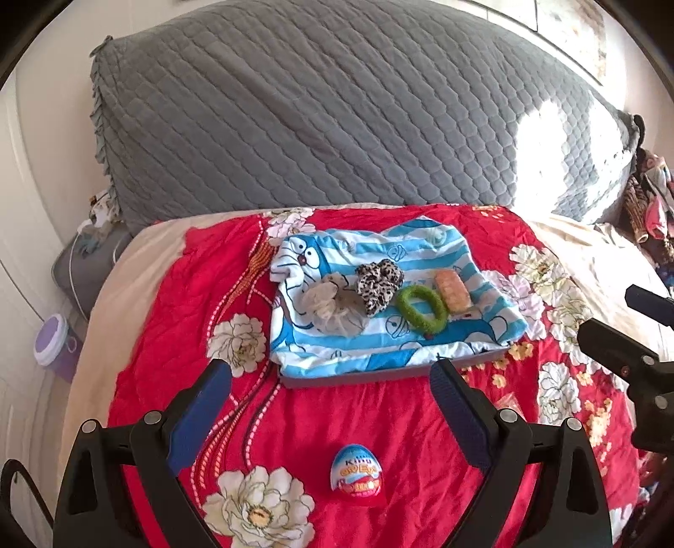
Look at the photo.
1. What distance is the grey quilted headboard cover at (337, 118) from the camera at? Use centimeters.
I'd estimate 49.6 centimeters.
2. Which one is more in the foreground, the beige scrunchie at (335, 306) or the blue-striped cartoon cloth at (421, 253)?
Closer: the beige scrunchie
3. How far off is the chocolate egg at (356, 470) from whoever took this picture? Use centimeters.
Close to 20.8 centimeters.
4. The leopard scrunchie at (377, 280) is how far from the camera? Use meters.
I'd say 0.367 meters.
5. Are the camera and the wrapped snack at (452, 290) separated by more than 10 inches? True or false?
true
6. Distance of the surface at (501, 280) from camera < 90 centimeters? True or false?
true
